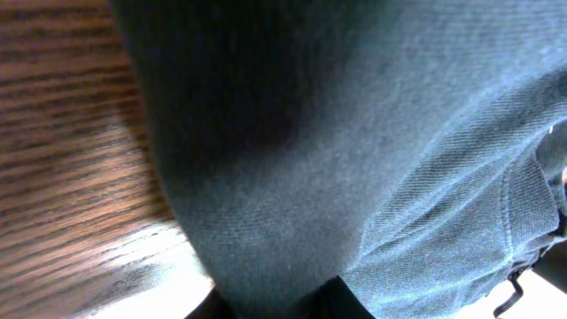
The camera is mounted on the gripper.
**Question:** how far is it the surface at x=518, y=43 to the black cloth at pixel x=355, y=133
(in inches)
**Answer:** 2.1in

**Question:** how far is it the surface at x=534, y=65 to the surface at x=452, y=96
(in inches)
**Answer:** 1.5in

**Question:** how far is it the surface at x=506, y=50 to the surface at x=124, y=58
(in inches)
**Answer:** 3.6in

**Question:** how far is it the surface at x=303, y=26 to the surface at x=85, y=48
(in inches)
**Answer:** 1.4in

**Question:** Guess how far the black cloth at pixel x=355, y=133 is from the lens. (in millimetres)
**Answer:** 66mm

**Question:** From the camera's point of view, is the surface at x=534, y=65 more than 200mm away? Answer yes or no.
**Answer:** No

